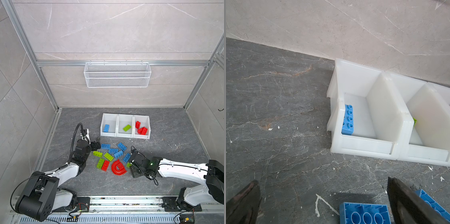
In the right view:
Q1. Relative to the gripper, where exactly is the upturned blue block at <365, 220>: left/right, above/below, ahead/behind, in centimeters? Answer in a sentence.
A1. I'd say 5.3 centimetres to the right, 10.7 centimetres down and 3.6 centimetres forward.

